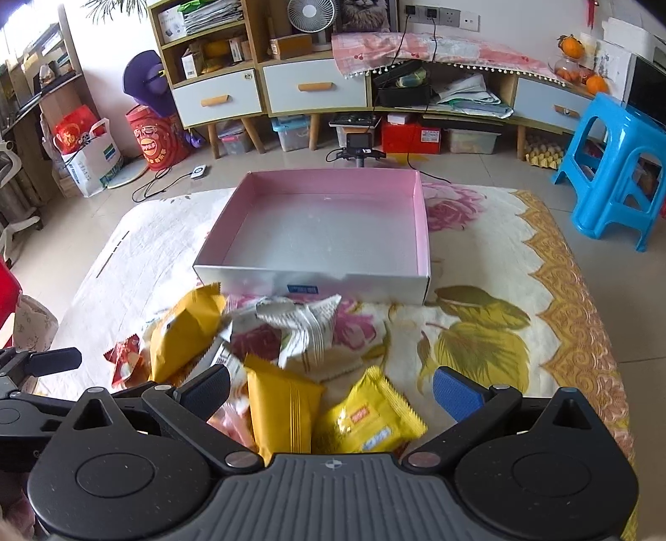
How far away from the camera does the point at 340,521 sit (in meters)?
0.037

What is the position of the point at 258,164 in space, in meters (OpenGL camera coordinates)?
(-0.300, 0.431, -1.193)

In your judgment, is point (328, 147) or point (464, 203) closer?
point (464, 203)

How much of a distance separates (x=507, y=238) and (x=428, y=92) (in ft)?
2.740

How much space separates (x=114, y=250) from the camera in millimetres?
443

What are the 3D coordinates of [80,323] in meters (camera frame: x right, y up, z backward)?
(-0.381, -0.070, -0.350)

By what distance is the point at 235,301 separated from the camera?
1.106 ft

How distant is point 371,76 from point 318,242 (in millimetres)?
858

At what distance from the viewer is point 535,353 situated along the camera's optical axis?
0.259m

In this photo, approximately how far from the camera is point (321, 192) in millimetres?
453

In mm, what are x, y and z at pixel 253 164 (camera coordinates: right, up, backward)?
(-324, 440, -1203)

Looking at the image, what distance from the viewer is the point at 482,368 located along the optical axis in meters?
0.259

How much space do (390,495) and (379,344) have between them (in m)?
0.249

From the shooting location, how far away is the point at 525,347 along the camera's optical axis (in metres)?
0.265

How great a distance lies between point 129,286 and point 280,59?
0.933 meters

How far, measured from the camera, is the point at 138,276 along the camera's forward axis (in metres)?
0.394

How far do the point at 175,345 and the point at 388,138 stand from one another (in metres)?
1.081

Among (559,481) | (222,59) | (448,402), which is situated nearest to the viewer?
(559,481)

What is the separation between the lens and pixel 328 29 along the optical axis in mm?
958

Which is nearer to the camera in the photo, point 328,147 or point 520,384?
point 520,384

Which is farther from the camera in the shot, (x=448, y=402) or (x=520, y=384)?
(x=520, y=384)

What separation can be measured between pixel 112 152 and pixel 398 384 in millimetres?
1844

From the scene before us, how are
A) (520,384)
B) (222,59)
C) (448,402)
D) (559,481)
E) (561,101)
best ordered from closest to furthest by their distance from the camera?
(559,481)
(448,402)
(520,384)
(561,101)
(222,59)
